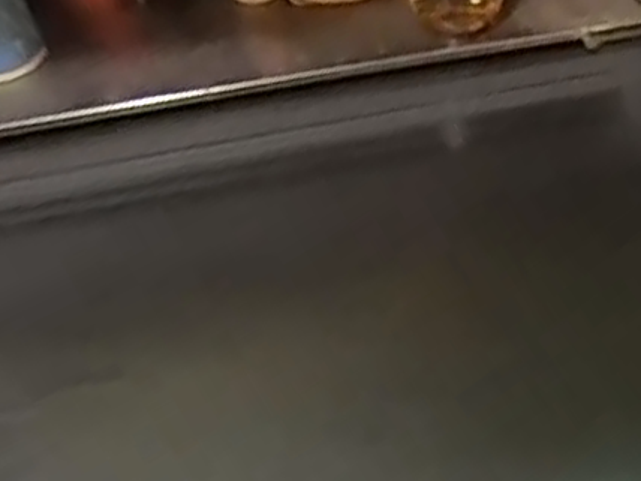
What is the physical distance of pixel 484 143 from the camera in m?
0.837

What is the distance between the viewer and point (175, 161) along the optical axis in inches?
35.03

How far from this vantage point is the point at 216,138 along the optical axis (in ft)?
2.927

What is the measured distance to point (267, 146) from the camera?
2.907ft

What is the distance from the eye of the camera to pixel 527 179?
80.0 cm

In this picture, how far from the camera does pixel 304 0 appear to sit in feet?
3.089

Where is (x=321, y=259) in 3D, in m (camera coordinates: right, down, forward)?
(0.005, 0.017, 0.849)

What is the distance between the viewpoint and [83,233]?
0.877 meters

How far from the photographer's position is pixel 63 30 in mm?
935

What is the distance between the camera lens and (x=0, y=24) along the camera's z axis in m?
0.871

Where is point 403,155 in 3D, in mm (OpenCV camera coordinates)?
(75, -74, 861)
